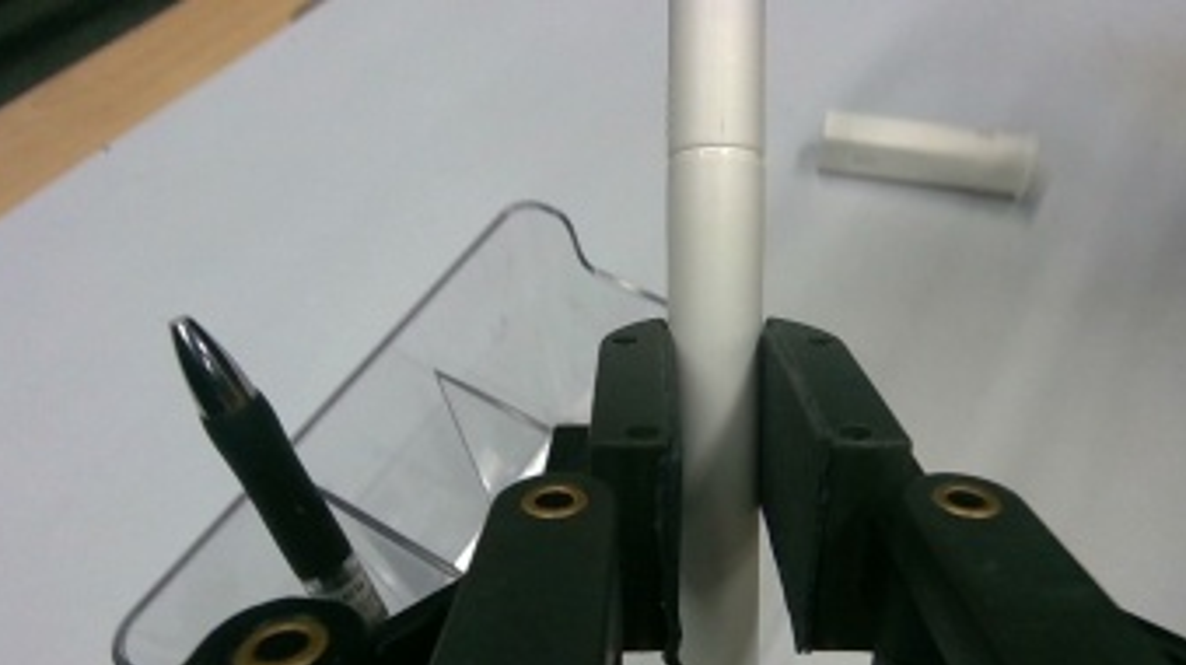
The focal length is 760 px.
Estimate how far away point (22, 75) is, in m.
1.387
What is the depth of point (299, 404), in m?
0.275
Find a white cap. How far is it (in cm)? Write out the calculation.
Position in the image: (932, 155)
Edge pixels: (825, 141), (1033, 168)
Size in pixels = sqrt((1033 - 825)^2 + (168 - 141)^2) = 210 px
Physical size ≈ 8.7 cm
Distance = focal length * physical size / size in pixels = 760 * 8.7 / 210 = 31.5 cm
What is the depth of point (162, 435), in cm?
26.8
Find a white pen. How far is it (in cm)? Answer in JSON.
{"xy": [715, 225], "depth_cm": 8.8}
